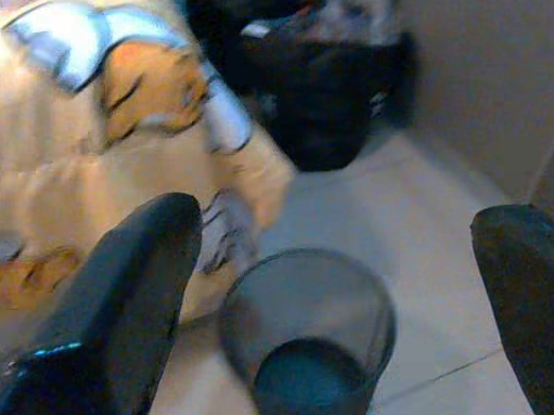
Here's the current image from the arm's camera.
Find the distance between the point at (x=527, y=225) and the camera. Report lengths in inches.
Approximately 3.2 inches.

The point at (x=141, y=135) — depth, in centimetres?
Looks like 47.9 centimetres.

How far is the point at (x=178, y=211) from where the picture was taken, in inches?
3.6 inches, roughly.

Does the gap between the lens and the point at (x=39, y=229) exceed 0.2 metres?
Yep

